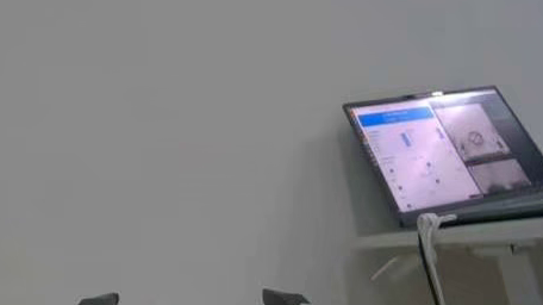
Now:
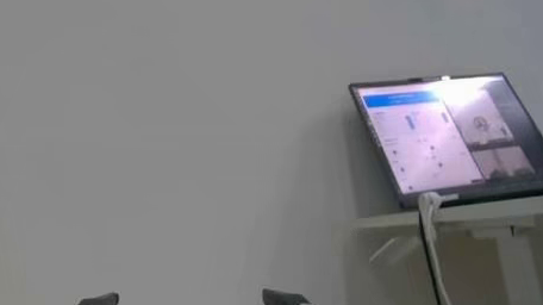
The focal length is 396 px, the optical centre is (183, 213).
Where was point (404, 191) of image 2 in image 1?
[403, 209]
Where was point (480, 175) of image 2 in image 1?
[478, 190]
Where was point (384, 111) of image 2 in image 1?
[379, 129]
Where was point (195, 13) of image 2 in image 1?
[189, 39]
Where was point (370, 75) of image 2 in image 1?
[364, 93]
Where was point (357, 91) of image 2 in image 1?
[352, 110]
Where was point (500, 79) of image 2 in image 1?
[493, 92]
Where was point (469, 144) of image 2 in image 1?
[465, 159]
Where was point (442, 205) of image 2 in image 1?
[441, 226]
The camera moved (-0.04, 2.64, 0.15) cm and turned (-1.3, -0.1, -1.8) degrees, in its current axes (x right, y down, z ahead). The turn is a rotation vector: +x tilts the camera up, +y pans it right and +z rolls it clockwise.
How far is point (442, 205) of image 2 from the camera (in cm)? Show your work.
Match in image 1: (441, 226)
Lens distortion: small
With the camera's turn undone = (441, 226) rotated by (1.3, 0.1, 1.8) degrees = (441, 225)
Parallax in y = 225 - 205 = 20 px
Pixels from centre = 225 - 213 = 12 px
Depth = (focal length * move down - pixels from centre * move ahead) / parallax = (396 * 2.64 - 12 * 0.15) / 20 = (1045.44 - 1.8) / 20 = 1043.64 / 20 = 52.2 cm
